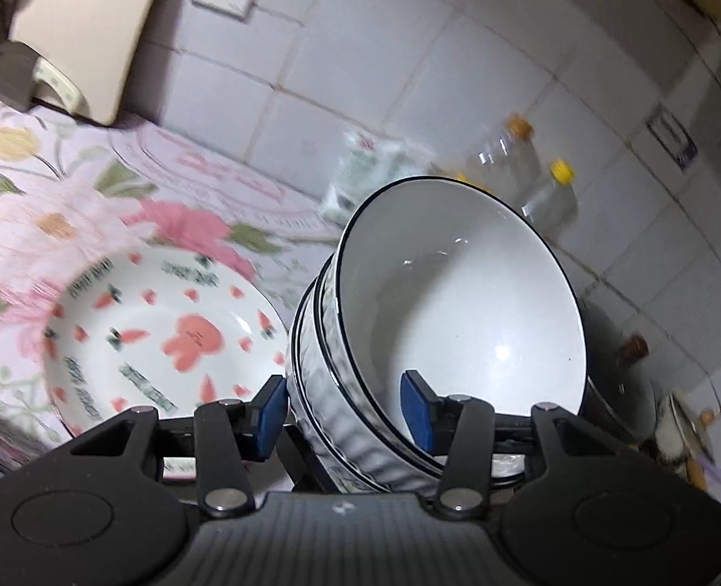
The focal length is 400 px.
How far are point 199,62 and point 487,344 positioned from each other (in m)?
0.501

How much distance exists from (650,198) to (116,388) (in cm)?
71.8

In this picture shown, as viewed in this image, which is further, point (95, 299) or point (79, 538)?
point (95, 299)

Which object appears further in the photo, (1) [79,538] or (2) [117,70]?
(2) [117,70]

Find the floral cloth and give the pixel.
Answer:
(15, 199)

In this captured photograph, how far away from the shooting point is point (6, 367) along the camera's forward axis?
0.228 meters

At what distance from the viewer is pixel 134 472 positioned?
0.061m

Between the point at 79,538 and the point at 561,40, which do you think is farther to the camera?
the point at 561,40

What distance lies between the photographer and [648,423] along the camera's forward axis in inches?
17.30

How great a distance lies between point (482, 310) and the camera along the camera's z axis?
7.81 inches

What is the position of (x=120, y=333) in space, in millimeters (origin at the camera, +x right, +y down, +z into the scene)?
(-194, 33, 283)

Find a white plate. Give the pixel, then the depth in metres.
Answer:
(165,345), 0.298 metres

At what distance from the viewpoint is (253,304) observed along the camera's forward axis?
34.6cm

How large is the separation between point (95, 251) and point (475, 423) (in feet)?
1.288

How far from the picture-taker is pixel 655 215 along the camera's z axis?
51.4 centimetres

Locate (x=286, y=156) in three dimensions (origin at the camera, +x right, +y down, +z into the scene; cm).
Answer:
(-10.4, -19.3, 53.7)

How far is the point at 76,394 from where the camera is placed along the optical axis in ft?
0.738

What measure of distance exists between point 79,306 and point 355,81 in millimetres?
402

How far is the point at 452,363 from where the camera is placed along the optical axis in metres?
0.199
